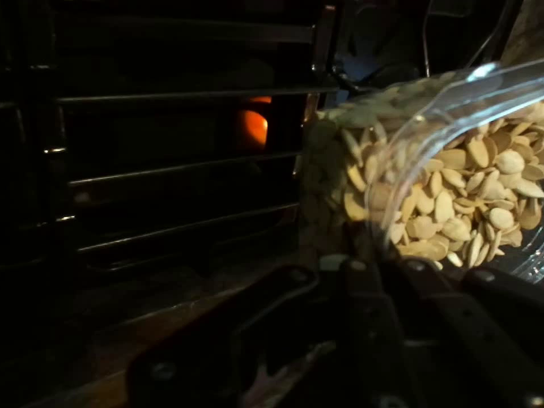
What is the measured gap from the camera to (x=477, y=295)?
115 mm

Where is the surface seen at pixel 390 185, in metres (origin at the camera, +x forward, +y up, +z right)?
(0.152, 0.007, 0.044)

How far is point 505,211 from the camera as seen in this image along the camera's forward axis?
0.731ft

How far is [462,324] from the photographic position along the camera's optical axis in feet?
0.297

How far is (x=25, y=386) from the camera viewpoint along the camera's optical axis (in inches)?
14.12

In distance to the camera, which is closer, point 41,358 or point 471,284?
point 471,284

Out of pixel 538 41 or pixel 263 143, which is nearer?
pixel 263 143

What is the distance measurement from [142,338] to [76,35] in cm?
27.9

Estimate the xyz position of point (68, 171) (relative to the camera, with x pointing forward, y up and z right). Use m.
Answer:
(0.286, 0.022, -0.137)

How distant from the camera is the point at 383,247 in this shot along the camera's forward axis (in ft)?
0.472

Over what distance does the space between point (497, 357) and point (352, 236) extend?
0.244ft

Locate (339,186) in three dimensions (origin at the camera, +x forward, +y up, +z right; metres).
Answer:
(0.160, 0.007, 0.026)

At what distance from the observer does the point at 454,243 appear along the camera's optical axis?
0.723 feet

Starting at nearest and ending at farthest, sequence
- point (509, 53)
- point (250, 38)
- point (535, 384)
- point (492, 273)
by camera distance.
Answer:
point (535, 384)
point (492, 273)
point (250, 38)
point (509, 53)

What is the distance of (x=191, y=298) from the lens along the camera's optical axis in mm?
438

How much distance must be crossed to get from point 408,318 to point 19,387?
0.367 meters

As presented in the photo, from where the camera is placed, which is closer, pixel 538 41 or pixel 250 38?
pixel 250 38

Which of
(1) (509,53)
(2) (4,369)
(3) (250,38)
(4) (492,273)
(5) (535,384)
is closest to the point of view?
(5) (535,384)

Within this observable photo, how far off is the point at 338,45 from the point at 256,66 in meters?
0.069

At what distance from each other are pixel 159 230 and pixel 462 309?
26.6cm

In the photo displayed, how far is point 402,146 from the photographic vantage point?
0.152 m

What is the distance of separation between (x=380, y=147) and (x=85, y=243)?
9.42 inches

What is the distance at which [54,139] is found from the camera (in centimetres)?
26.3
